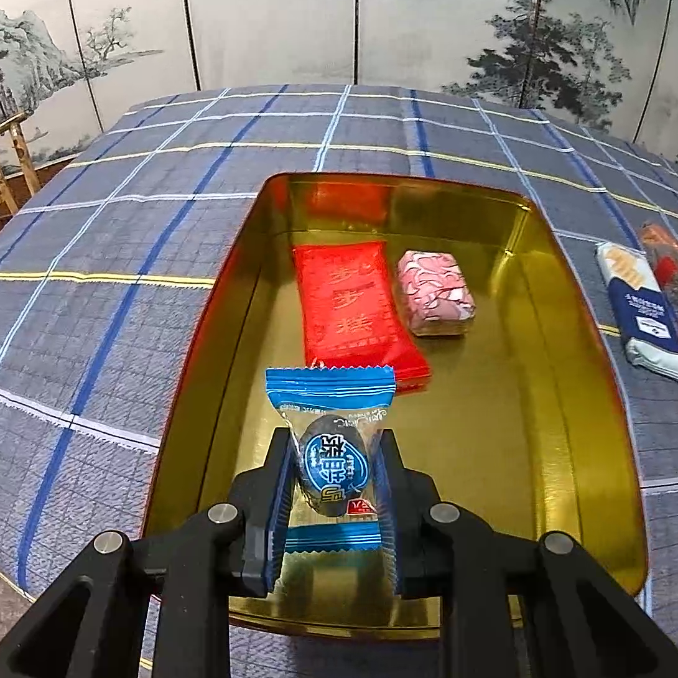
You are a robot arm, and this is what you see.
### What is the distance between the camera and the pink packet at pixel (437, 291)? No need to be exact.
Around 8 inches

### Which one's nearer, the gold tin tray at pixel (580, 418) or the blue-wrapped egg snack at pixel (331, 418)?
The blue-wrapped egg snack

### Tell me the distance from the viewpoint to the red packet at pixel (347, 306). No need to be exact.
Around 8 inches

### Along the viewing direction, how far away is the blue-white biscuit pack at pixel (639, 303)? No need to be exact.
Around 8 inches

